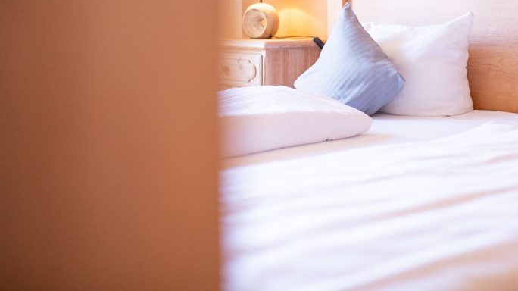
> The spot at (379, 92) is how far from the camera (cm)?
The depth of the spot at (379, 92) is 326.7 centimetres.
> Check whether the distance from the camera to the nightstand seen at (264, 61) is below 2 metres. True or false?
false
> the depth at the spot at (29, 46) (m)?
Relative to the camera, the spot at (29, 46) sits at a depth of 1.519 metres.
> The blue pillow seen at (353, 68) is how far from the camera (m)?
From the viewpoint of this photo, the blue pillow seen at (353, 68) is 3.298 metres away.
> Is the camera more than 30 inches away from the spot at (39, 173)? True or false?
true
